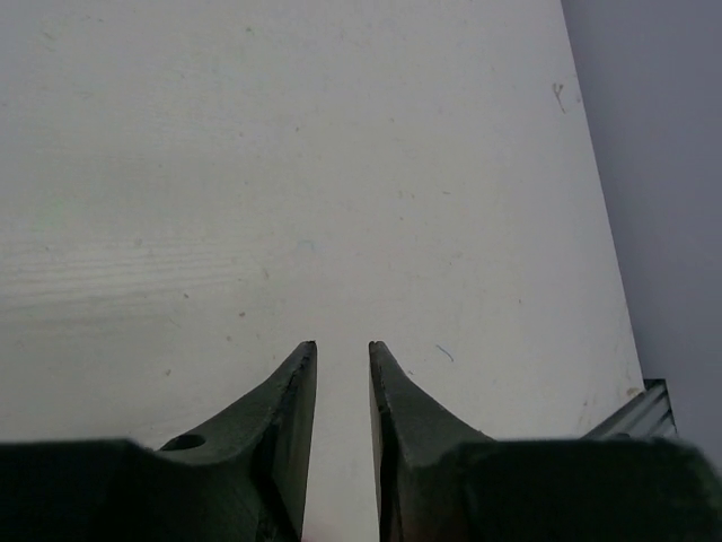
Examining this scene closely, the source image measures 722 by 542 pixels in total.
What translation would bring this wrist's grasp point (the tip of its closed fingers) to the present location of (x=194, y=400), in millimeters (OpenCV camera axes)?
(-81, 40, 76)

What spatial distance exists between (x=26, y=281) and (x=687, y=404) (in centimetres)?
82.2

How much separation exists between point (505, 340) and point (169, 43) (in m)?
0.36

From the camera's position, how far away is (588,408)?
20.17 inches

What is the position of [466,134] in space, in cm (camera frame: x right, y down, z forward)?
(9.8, -14.0, 43.9)

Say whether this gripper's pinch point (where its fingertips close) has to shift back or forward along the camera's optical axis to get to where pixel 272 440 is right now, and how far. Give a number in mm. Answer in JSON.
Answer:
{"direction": "back", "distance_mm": 69}

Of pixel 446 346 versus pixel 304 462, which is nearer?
pixel 304 462

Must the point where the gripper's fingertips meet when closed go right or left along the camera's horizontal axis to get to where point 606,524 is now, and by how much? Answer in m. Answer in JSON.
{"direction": "right", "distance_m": 0.025}

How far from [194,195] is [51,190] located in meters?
0.07

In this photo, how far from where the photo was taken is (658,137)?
2.153ft

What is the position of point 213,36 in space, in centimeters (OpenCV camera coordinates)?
(-9.5, -14.7, 26.9)

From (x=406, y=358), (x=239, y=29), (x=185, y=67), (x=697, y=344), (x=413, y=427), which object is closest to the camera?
(x=413, y=427)

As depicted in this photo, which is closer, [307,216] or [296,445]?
[296,445]

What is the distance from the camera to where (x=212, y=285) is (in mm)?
242

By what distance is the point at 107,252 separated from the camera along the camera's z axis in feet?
0.69

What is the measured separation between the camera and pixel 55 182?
0.659 ft

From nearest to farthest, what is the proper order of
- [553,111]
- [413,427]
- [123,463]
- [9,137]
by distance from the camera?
[123,463] < [413,427] < [9,137] < [553,111]

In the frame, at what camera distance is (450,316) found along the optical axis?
0.37 meters

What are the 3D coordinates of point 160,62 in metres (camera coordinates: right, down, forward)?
(-0.116, -0.119, 0.244)

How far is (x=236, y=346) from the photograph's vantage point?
0.802 ft

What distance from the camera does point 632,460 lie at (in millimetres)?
33

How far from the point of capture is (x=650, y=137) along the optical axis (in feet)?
2.18

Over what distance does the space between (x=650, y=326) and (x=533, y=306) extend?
1.158 ft

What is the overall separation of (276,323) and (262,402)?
0.17 metres

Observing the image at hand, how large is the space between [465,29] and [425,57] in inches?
3.87

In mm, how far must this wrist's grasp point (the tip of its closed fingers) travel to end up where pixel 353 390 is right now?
154

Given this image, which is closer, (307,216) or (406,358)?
(307,216)
